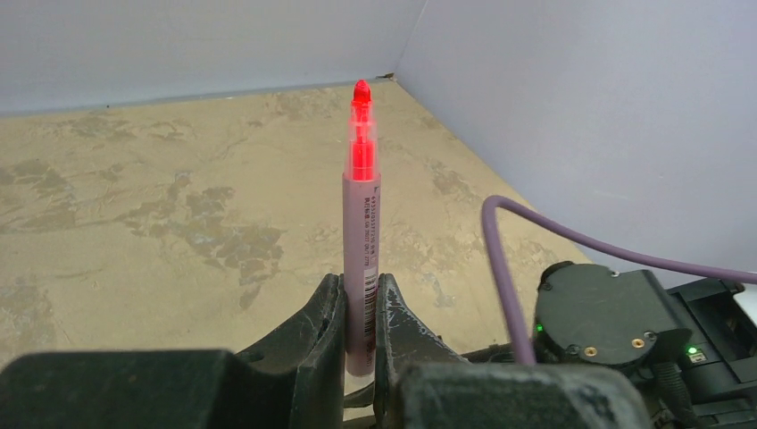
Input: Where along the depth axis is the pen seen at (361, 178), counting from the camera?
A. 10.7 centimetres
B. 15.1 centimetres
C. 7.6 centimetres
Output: A. 10.7 centimetres
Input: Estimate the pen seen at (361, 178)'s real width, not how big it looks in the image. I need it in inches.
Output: 0.4 inches.
